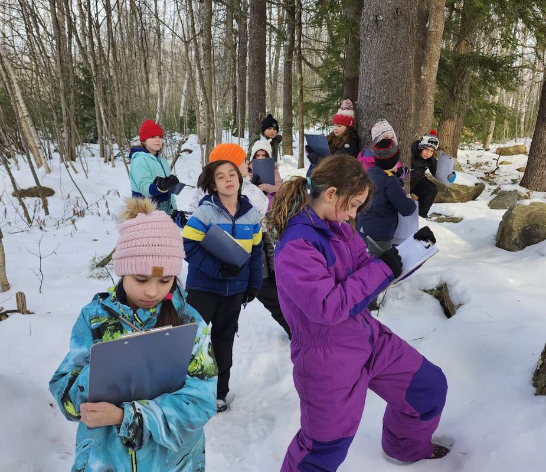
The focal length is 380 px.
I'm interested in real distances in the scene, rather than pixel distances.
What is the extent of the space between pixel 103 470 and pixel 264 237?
93.8 inches

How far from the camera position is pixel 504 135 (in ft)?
86.9

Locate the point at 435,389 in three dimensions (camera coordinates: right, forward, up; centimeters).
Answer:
(84, 197, -79)

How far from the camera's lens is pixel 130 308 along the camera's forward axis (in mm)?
1430

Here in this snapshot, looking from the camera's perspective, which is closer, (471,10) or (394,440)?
(394,440)

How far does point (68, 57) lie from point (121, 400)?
13.2 metres

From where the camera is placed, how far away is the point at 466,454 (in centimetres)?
207

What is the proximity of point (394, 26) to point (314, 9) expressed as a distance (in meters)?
5.61

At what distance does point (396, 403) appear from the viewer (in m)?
1.98

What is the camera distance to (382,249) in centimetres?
366

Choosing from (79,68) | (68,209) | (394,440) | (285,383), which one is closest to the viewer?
(394,440)

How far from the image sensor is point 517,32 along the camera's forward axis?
7703mm

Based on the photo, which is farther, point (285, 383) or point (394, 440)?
point (285, 383)

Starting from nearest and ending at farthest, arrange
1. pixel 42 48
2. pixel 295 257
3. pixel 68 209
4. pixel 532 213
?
pixel 295 257
pixel 532 213
pixel 68 209
pixel 42 48

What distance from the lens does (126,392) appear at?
48.4 inches

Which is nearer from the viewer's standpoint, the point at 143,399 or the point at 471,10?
the point at 143,399

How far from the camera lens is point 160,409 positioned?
4.15 feet

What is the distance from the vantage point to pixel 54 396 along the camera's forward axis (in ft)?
4.27

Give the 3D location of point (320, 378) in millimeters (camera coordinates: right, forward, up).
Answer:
(220, 1763, -656)

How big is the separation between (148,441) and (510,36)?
29.3 ft

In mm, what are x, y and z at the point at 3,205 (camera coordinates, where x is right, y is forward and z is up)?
(-5686, 8086, 655)

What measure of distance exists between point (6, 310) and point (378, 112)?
4290 mm

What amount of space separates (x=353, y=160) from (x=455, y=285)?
255 cm
